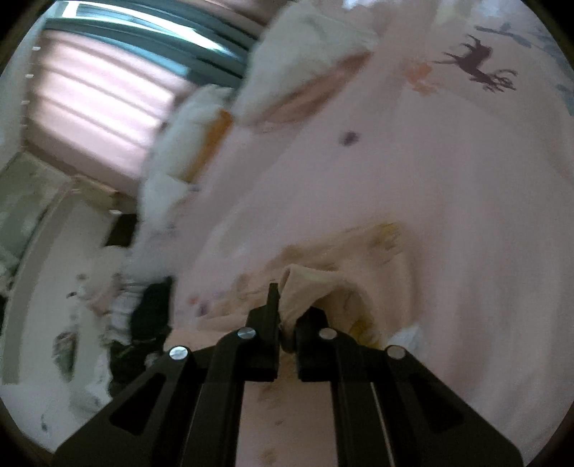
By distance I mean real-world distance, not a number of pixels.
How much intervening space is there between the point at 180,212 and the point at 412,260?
680 millimetres

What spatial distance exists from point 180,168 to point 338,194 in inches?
21.67

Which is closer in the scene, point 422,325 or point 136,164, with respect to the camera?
point 422,325

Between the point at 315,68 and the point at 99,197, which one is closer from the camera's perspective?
the point at 315,68

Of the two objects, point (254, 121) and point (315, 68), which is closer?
point (315, 68)

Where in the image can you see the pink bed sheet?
(448, 172)

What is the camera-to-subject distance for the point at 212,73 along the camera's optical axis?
0.874 m

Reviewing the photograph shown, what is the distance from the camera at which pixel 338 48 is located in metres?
0.202

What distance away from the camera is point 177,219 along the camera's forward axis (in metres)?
0.676

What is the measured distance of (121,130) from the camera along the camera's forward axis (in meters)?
1.041

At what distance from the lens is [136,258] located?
36.21 inches

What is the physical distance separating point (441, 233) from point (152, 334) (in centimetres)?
85.3

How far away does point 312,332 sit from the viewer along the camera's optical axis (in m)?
0.082

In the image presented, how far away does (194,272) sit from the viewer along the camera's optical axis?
0.538 meters

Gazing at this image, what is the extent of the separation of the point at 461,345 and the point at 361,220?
0.126 m

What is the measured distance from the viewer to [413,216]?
0.459 ft

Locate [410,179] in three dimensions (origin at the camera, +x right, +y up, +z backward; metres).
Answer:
(0.098, 0.045, -0.151)

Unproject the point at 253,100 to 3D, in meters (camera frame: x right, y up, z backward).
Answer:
(-0.057, 0.242, -0.340)

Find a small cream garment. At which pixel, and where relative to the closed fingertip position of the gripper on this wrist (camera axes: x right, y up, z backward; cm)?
(323,283), offset (1.7, 1.4, 2.3)
